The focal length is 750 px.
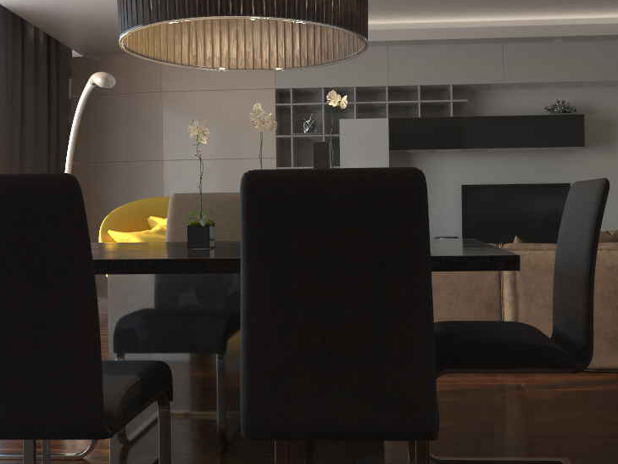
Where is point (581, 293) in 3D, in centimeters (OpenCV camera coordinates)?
(80, 18, 216)

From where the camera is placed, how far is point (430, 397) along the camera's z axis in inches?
59.9

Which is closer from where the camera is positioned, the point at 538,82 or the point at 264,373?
the point at 264,373

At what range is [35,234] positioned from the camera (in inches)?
61.0

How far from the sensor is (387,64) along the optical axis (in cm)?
735

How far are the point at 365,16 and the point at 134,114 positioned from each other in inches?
225

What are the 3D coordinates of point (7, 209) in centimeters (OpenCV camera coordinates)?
(-61, -5, 154)

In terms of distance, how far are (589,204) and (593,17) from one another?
5.53 metres

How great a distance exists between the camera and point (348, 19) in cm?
220

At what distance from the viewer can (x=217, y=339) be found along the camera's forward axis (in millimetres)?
2431

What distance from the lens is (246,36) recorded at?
231cm

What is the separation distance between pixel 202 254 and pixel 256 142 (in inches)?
215

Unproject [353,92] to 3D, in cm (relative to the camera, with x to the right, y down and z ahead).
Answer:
(47, -146, 775)

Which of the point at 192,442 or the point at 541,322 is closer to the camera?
the point at 192,442

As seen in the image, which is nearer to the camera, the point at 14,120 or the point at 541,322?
the point at 541,322

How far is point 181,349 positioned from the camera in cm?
244

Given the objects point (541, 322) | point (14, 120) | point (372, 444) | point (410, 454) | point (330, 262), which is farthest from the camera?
point (14, 120)

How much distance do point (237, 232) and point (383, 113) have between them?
4668 mm

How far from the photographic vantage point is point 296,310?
5.01ft

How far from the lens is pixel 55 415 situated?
1.60 m

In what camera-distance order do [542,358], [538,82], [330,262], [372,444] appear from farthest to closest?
[538,82] > [372,444] > [542,358] > [330,262]

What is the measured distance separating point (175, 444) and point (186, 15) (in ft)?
4.41

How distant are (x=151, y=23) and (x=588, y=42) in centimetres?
608
